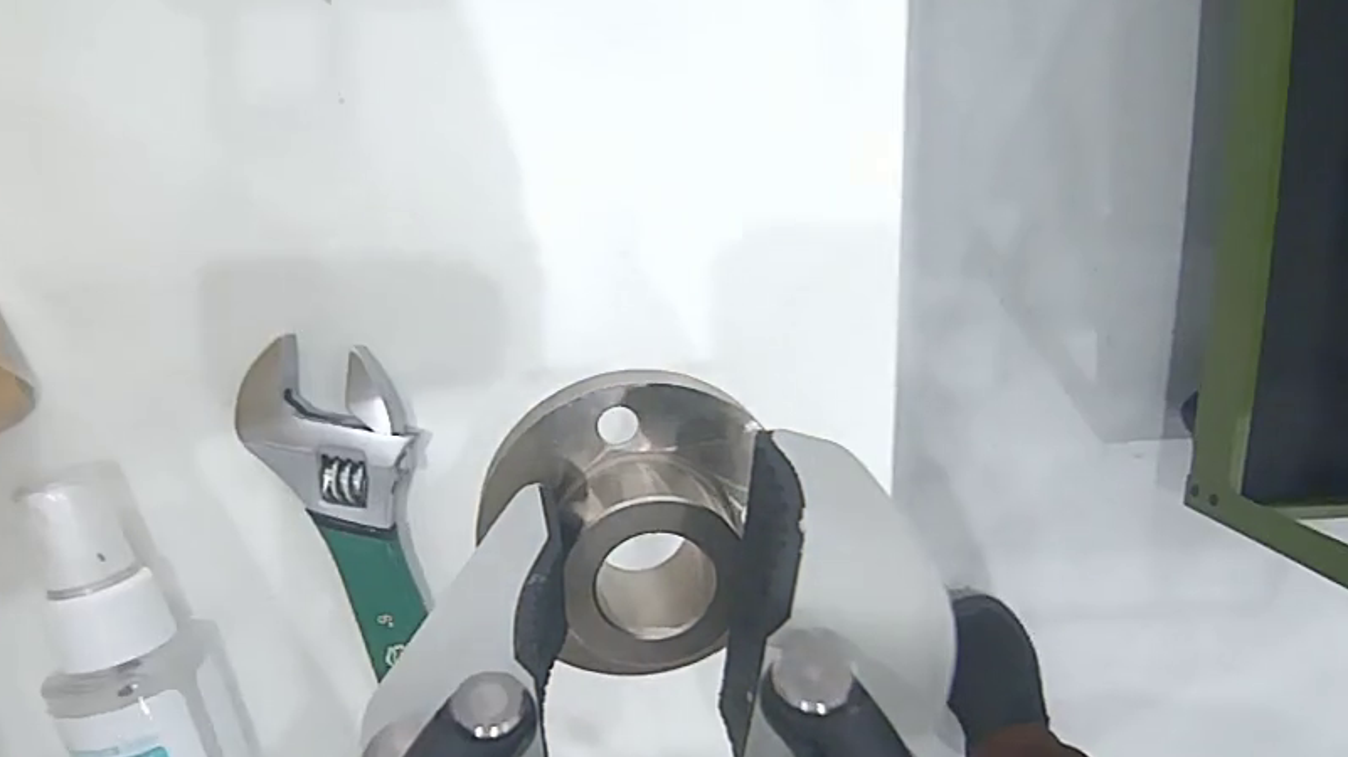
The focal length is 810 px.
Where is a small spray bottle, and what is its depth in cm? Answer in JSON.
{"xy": [106, 687], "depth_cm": 19.3}
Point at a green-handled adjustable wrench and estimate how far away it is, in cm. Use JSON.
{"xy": [352, 524], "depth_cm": 20.1}
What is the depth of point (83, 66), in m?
0.178
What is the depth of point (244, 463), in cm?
20.6
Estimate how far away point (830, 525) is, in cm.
10.4
